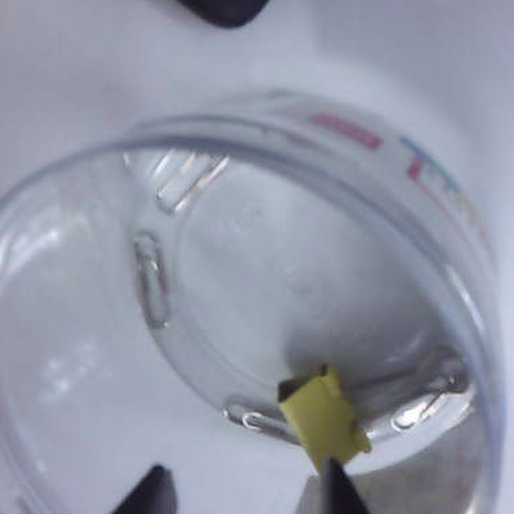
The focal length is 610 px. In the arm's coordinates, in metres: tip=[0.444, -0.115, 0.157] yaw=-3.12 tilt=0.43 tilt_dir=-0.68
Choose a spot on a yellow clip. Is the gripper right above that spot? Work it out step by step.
Yellow clip: at (316, 408)
Going straight down, the gripper lands at: (363, 320)
Offset right in the image ≈ -0.008 m
Offset up in the image ≈ -0.022 m
Image right, in the arm's axes = (cos(yaw), sin(yaw)) = (cos(-3.12), sin(-3.12)) = (-1.000, -0.022)
Image up, in the arm's axes = (-sin(yaw), cos(yaw)) = (0.022, -1.000)
Move = offset right * image right + offset up * image up = -0.008 * (-1.000, -0.022) + (-0.022) * (0.022, -1.000) = (0.008, 0.022) m
New position = tip + move = (0.444, -0.115) + (0.008, 0.022) = (0.452, -0.093) m
Distance to move = sqrt(0.008^2 + 0.022^2) = 0.023 m
Lined up (within 0.02 m)? 0.023 >= 0.02, so no
